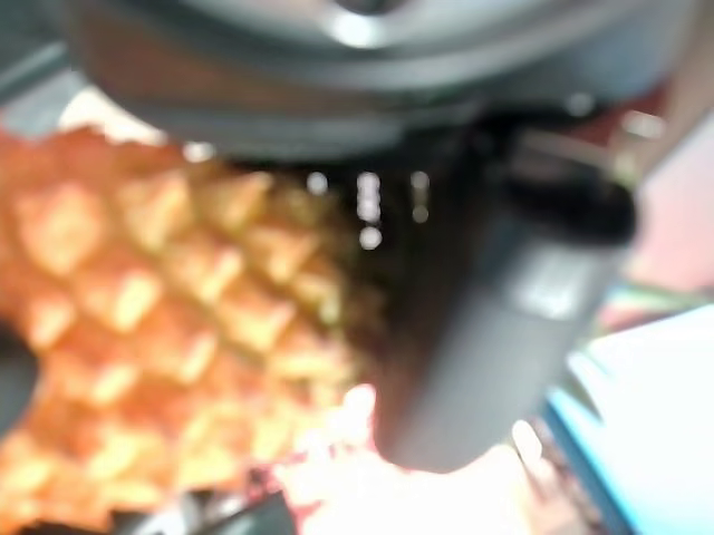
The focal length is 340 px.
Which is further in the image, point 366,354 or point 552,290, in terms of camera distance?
point 366,354

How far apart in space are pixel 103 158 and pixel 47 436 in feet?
0.189

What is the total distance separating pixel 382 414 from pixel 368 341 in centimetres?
1.8

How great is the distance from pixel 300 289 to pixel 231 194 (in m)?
0.026

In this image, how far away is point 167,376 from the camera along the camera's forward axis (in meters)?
0.068

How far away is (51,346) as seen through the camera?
0.205 feet

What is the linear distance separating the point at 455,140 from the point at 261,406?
0.069 metres

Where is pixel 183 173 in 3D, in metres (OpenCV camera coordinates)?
(-0.040, -0.023, 0.072)

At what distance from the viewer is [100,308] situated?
0.064 meters

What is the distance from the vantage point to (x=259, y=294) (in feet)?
0.242

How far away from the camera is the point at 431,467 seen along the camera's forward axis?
0.281ft

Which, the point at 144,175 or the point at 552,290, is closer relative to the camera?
the point at 552,290

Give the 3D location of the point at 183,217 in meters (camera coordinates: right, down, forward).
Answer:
(-0.040, -0.013, 0.072)

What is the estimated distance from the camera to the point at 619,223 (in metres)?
0.047

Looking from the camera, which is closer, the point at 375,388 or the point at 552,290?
the point at 552,290

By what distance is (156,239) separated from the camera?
0.070 metres

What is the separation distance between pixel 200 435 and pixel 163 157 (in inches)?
2.40

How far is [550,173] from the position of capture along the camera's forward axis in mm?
48

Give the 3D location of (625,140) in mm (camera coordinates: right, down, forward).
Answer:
(42, -23, 57)

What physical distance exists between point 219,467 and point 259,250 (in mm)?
53

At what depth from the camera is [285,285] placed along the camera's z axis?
0.078 meters
